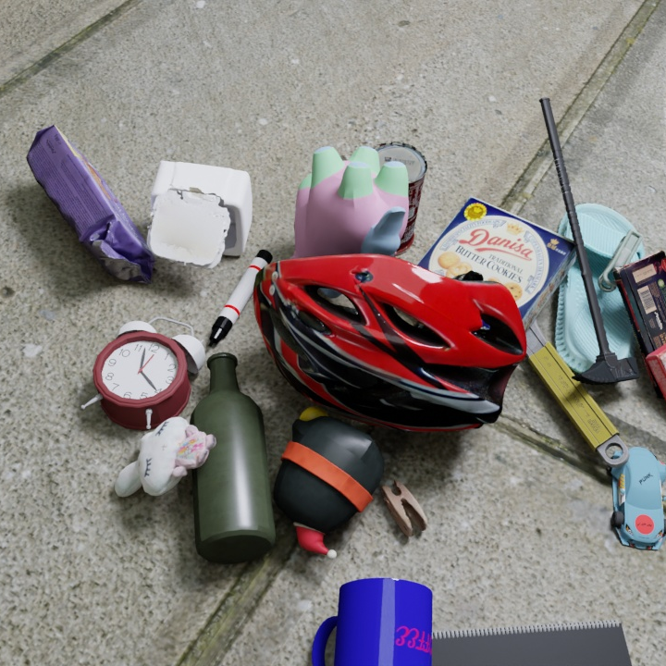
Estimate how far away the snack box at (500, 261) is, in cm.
96.2
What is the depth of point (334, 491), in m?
0.740
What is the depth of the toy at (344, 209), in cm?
89.6
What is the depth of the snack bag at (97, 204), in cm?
96.4
